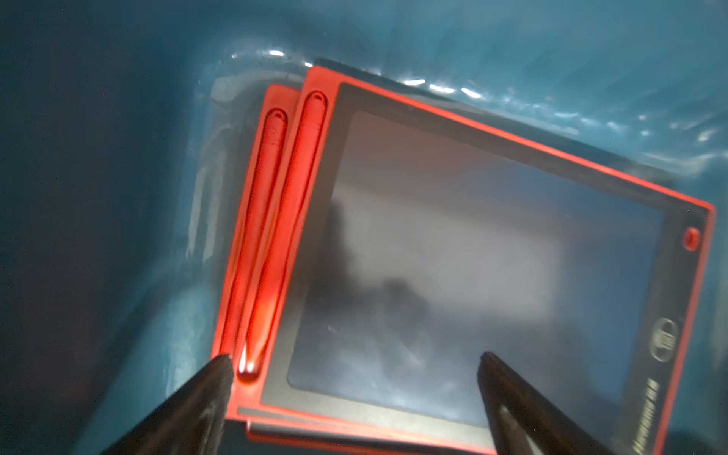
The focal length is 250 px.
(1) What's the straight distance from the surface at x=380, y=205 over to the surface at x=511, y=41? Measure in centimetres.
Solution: ~8.0cm
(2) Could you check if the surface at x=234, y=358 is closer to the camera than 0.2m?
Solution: yep
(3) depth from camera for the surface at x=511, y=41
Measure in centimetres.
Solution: 10.1cm or so.
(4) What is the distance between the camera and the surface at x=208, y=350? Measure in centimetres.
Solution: 12.3cm.
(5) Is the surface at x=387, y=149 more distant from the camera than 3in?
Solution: yep
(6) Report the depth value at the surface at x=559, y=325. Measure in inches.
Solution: About 5.3in.
